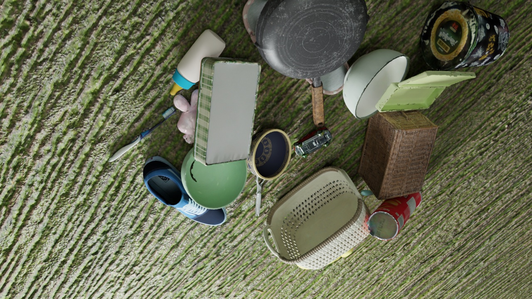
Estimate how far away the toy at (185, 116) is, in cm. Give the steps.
Opposite edges: (194, 90), (190, 143)
Physical span ≈ 11.1 cm
Span in pixels = √((194 - 190)² + (143 - 90)²) = 53 px
Focal length ≈ 380 px
Distance = focal length × physical span / span in pixels = 380 × 11.1 / 53 = 79.6 cm
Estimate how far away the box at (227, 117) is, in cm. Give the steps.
Opposite edges: (230, 58), (219, 163)
Physical span ≈ 20.5 cm
Span in pixels = √((230 - 219)² + (163 - 58)²) = 106 px
Distance = focal length × physical span / span in pixels = 380 × 20.5 / 106 = 73.5 cm
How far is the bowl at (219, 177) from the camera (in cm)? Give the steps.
Opposite edges: (181, 177), (246, 177)
Physical span ≈ 14.2 cm
Span in pixels = 246 - 181 = 65 px
Distance = focal length × physical span / span in pixels = 380 × 14.2 / 65 = 83.0 cm
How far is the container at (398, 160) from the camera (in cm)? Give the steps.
Opposite edges: (397, 111), (397, 196)
Physical span ≈ 19.8 cm
Span in pixels = 196 - 111 = 85 px
Distance = focal length × physical span / span in pixels = 380 × 19.8 / 85 = 88.5 cm
